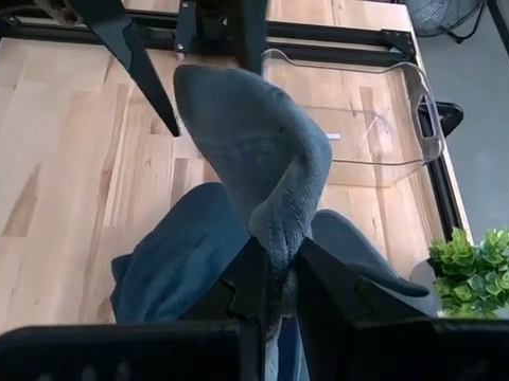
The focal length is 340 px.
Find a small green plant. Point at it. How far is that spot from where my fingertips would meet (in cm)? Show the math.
Where the fingertips would meet: at (284, 250), depth ≈ 10.9 cm
Small green plant: at (490, 280), depth ≈ 33.7 cm
Forward = object depth − fingertip depth = 33.7 − 10.9 = 22.8 cm
Right of the fingertips ≈ 22.6 cm
Down from the fingertips ≈ 6.9 cm
Distance = √(forward² + right² + down²) = √(22.8² + 22.6² + 6.9²) = 32.8 cm
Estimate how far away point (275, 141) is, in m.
0.14
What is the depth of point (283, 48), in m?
0.64
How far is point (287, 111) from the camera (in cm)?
13.6
